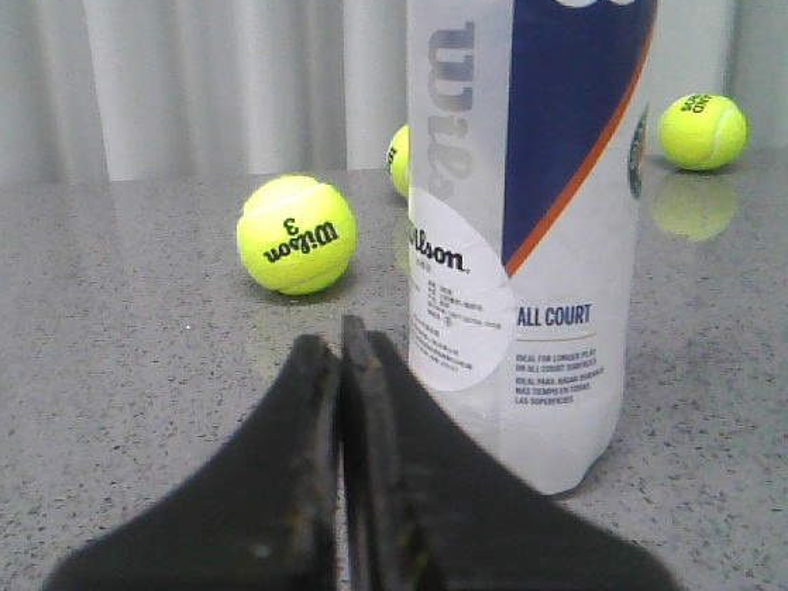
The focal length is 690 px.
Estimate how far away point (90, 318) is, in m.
0.381
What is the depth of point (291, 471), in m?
0.075
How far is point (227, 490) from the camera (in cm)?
7.1
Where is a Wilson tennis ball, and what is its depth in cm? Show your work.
Location: (398, 153)
Endpoints: (397, 131), (397, 189)
Size in pixels = 189 - 131 = 58 px
Real size ~ 4.5 cm
Depth = focal length * real size / size in pixels = 690 * 4.5 / 58 = 53.5 cm
